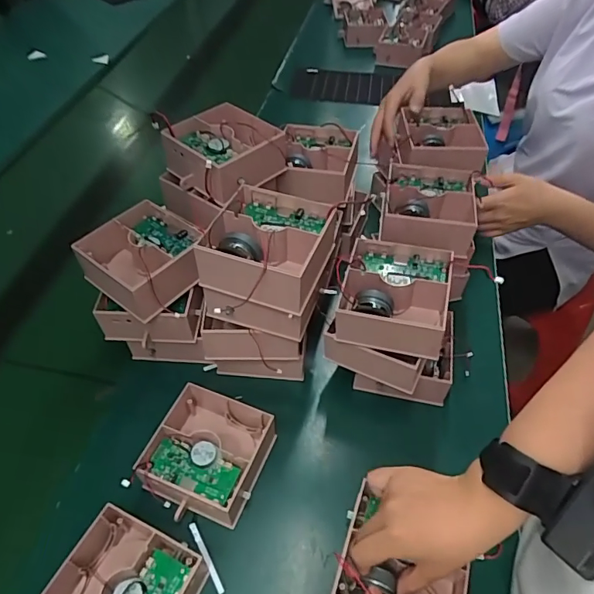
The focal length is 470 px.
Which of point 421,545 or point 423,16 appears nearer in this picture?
point 421,545

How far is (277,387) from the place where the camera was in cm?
56.9

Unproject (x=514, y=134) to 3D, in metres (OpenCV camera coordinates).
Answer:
(0.649, -0.485, 1.398)

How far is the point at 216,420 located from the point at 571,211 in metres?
0.529

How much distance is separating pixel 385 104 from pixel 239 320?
39.9cm

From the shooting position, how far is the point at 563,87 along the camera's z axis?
0.693 metres

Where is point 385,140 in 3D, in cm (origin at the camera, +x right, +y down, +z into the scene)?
(13.0, -23.0, 68.8)

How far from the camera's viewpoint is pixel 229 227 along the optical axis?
0.419m

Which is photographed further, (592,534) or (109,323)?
(109,323)

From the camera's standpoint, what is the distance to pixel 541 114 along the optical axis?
73.7 cm

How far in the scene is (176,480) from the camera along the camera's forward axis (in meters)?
0.437

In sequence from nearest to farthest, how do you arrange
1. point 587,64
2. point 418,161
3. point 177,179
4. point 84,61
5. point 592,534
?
1. point 592,534
2. point 177,179
3. point 418,161
4. point 587,64
5. point 84,61

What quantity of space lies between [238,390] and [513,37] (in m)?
0.683

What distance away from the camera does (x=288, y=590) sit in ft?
1.364

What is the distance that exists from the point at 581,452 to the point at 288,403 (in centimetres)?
31.9

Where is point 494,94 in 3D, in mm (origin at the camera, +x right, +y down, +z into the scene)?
(407, -416, 965)

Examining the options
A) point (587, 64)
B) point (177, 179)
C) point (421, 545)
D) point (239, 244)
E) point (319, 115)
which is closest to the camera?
point (421, 545)

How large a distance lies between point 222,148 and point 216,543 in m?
0.402

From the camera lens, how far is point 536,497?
0.331 m

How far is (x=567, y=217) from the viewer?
0.630 metres

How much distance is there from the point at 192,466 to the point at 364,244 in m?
0.279

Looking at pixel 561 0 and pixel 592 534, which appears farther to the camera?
pixel 561 0

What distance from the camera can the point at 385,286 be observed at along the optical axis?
44.9cm
